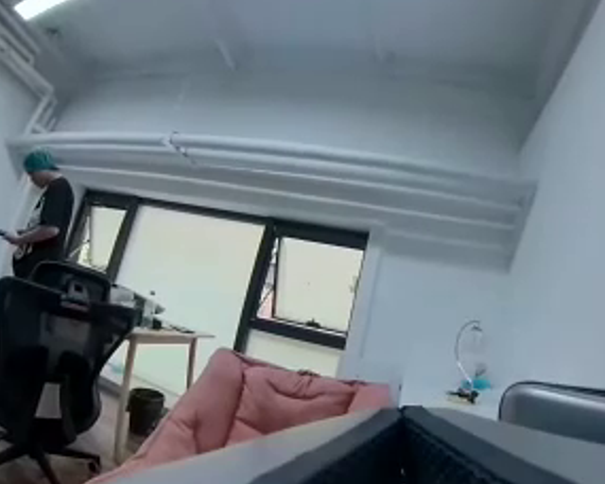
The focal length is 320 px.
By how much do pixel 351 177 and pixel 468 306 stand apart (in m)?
1.19

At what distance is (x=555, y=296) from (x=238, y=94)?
2884mm

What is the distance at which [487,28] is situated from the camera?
1804 millimetres

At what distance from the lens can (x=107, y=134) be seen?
2.65 metres

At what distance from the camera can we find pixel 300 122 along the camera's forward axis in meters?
2.52

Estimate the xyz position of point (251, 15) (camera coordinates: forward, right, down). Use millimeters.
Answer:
(2487, -525, -1918)

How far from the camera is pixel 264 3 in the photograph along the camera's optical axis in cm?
232.6

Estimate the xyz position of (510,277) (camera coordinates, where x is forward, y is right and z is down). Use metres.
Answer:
(1.784, 1.347, 0.236)

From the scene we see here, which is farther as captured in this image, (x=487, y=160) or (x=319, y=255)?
(x=319, y=255)

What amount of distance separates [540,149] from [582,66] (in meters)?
0.61

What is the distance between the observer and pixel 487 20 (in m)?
1.74

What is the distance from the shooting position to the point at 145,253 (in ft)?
10.62

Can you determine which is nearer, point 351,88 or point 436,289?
point 436,289

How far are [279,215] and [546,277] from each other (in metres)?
2.05

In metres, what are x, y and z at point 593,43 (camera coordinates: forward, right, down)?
(0.887, 1.209, -0.916)

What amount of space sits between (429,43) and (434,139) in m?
0.83

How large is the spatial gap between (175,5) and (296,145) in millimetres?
1960

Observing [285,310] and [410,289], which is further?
[285,310]

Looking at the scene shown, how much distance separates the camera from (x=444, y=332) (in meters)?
1.88

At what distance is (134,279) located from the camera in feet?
10.44

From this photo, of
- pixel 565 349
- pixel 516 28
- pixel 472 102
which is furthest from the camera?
pixel 472 102

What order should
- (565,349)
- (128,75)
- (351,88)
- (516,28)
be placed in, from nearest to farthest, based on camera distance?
1. (565,349)
2. (516,28)
3. (351,88)
4. (128,75)

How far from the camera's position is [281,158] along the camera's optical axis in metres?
2.15
